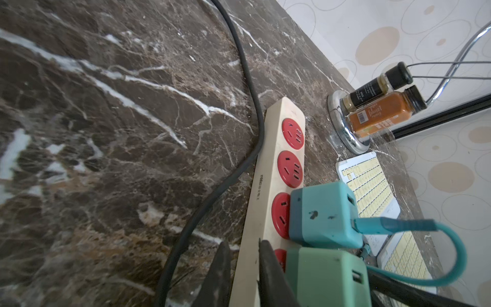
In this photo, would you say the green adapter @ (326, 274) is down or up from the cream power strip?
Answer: down
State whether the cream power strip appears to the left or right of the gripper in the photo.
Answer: right
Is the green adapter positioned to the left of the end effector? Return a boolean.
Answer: False
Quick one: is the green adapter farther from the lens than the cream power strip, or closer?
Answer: closer
